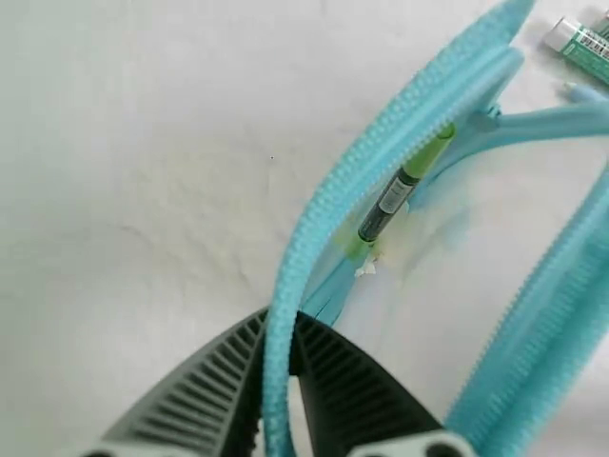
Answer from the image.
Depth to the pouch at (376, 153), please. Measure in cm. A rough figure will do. The camera is 11 cm from the pouch at (376, 153).
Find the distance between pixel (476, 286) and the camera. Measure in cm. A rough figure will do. The camera is 29 cm from pixel (476, 286).
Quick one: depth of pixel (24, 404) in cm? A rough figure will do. Looks like 29 cm.
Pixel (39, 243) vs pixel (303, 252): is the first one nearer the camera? Nope
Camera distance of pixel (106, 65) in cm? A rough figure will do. 31 cm or so.
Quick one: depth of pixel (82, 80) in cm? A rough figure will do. Roughly 31 cm from the viewpoint.
